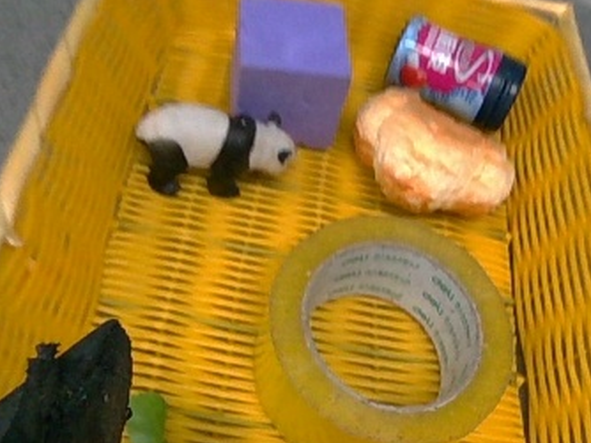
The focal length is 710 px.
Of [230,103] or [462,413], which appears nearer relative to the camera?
[462,413]

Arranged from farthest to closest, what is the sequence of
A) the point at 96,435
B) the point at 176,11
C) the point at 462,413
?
the point at 176,11
the point at 462,413
the point at 96,435

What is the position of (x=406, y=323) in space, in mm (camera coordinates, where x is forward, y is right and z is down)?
(362, 57, 52)

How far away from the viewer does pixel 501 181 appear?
0.376 meters

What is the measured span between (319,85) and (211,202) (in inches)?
3.30

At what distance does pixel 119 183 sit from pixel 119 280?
0.182 feet

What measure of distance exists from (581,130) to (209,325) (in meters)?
0.231

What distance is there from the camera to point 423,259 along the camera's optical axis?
330 mm

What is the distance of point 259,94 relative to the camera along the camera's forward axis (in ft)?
1.215

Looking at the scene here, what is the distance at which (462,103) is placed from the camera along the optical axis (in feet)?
1.363

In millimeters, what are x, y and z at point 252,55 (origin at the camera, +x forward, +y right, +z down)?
(359, -21, -83)

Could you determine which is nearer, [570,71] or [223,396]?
[223,396]

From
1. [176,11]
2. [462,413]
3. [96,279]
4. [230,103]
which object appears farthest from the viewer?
[176,11]

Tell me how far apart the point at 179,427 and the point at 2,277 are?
98 mm

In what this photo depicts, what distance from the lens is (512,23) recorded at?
44.9 centimetres

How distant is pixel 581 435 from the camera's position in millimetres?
315

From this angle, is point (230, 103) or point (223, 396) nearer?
point (223, 396)

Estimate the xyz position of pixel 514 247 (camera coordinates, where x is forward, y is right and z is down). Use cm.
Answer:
(40.0, 12.7, 1.5)

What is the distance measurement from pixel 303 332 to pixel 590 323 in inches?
5.78

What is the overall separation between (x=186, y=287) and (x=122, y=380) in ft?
0.825

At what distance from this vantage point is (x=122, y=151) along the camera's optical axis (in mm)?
378

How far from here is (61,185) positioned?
12.60 inches

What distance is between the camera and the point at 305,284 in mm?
305
